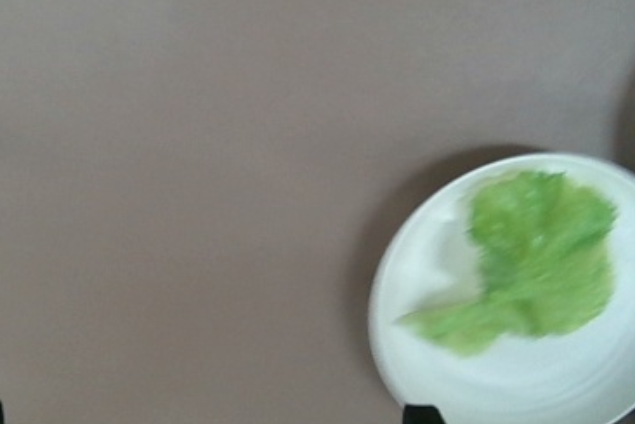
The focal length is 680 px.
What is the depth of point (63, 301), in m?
0.51
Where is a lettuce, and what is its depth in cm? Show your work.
Location: (538, 230)
Endpoints: (479, 351), (579, 184)
Apparent size = √((579 - 479)² + (351 - 184)²) = 195 px
Actual size ≈ 14.0 cm
Distance = focal length · actual size / apparent size = 680 · 14.0 / 195 = 48.8 cm
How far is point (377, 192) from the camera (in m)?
0.49
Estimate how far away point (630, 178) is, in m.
0.45
